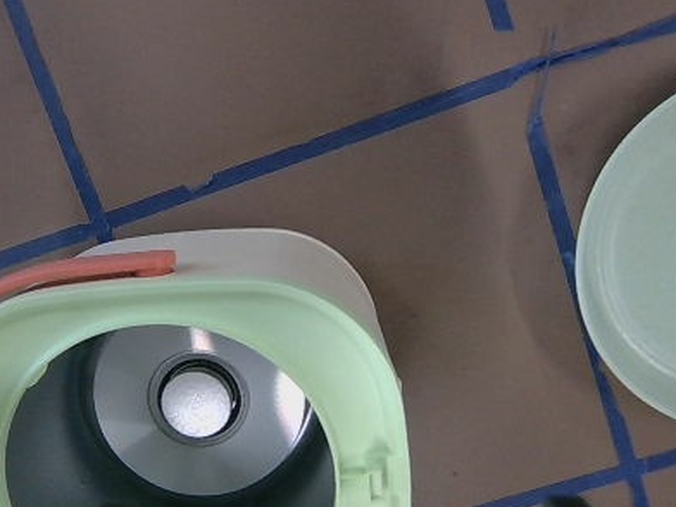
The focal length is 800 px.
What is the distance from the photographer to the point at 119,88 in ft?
1.416

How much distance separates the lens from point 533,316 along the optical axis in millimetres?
465

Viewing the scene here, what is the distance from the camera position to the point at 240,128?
43.8 centimetres

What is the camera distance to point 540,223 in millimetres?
452

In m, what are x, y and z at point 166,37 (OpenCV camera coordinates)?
(-0.093, -0.118, 0.426)

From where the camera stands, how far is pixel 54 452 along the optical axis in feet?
1.235

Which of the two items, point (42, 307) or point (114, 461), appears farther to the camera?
point (114, 461)

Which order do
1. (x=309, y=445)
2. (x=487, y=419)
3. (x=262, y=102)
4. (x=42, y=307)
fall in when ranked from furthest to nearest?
(x=487, y=419)
(x=262, y=102)
(x=309, y=445)
(x=42, y=307)

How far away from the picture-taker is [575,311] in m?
0.464

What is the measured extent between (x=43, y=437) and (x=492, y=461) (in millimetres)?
259

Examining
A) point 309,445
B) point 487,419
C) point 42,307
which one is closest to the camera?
point 42,307

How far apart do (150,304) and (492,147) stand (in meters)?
0.233

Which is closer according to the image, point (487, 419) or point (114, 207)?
point (114, 207)

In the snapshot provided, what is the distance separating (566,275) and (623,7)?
0.147 metres

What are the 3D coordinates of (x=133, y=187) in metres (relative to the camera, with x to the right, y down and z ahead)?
(-0.116, -0.038, 0.444)

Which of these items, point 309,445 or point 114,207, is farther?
point 114,207

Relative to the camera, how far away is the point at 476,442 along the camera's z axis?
48.1 centimetres

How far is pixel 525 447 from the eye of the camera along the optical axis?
1.582ft

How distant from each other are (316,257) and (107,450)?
0.157 m

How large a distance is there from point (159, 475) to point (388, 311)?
0.156 m

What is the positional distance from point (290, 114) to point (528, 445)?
239 millimetres

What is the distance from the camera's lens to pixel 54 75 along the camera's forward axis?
0.429m

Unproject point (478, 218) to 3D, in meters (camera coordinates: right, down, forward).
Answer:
(0.078, -0.020, 0.451)
